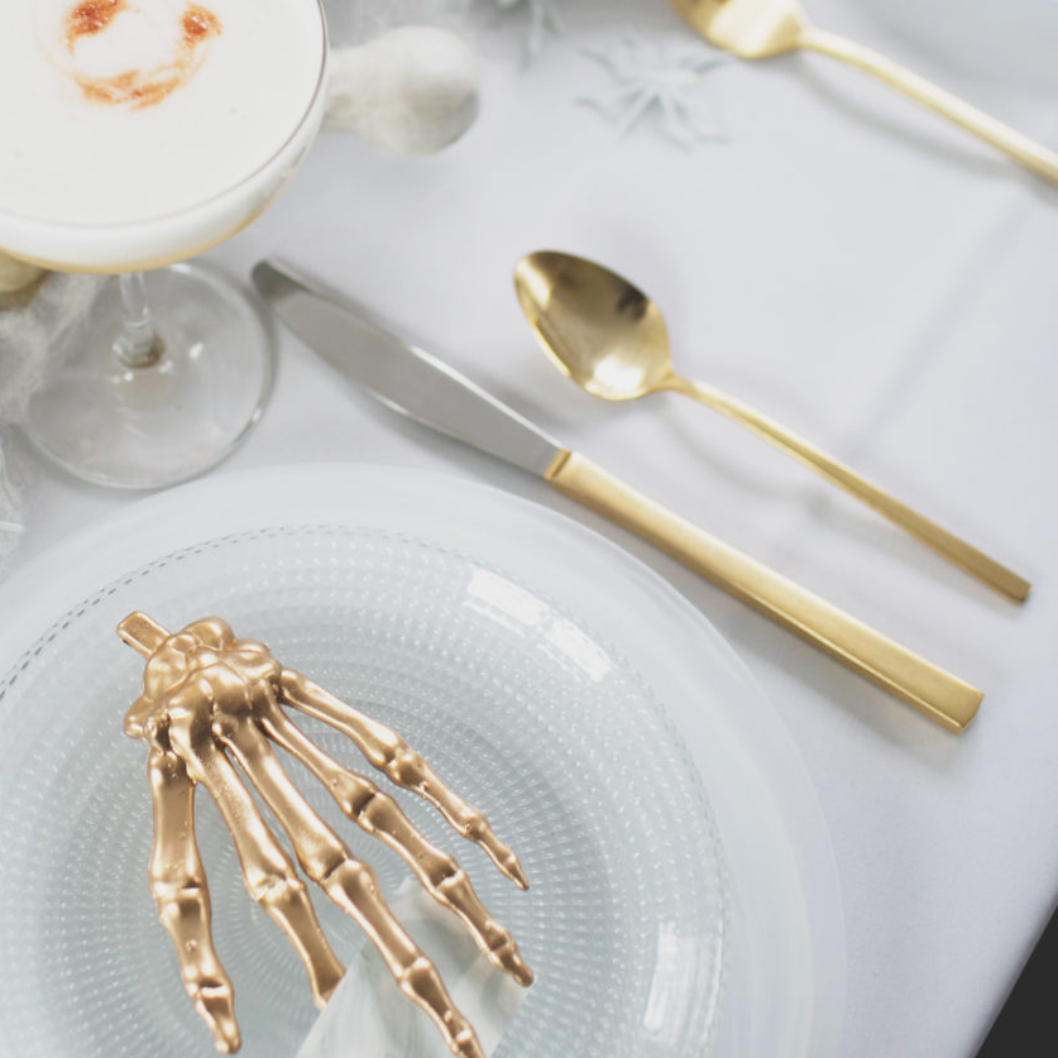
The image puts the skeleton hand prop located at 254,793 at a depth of 55.3 centimetres.
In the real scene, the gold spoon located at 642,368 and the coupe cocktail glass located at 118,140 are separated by 17.4 centimetres, point to point.
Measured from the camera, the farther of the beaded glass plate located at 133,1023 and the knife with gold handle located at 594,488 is the knife with gold handle.
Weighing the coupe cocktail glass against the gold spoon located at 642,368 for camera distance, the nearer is the coupe cocktail glass.
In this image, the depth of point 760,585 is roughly 61.0 centimetres.
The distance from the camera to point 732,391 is 66.0 centimetres.
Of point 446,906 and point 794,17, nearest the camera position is point 446,906.
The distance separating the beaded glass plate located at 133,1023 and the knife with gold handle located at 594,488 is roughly 19.0 centimetres.
